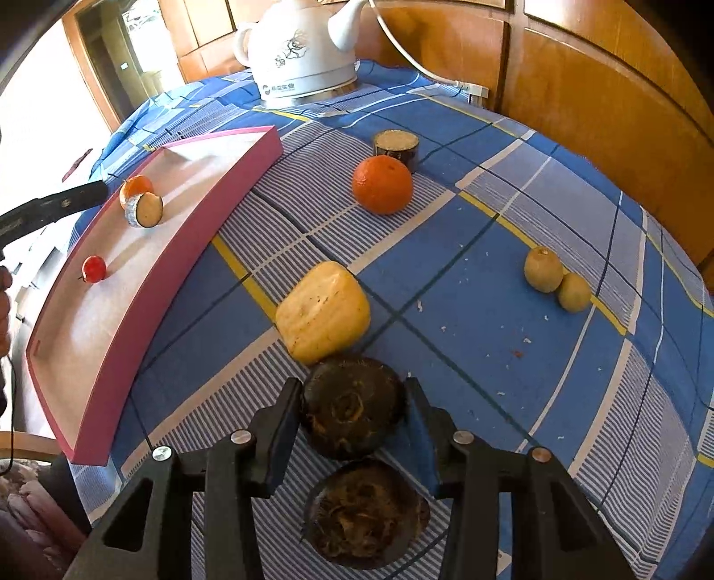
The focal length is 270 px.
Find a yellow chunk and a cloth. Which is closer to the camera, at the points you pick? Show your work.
Yellow chunk: at (323, 315), depth: about 11.5 cm
Cloth: at (479, 321), depth: about 13.6 cm
Comparison: 11.5 < 13.6
Closer to the camera: yellow chunk
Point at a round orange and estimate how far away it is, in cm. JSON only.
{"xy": [383, 186], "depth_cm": 15.0}
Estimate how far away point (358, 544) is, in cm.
7.3
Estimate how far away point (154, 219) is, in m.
0.189
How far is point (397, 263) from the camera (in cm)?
15.5
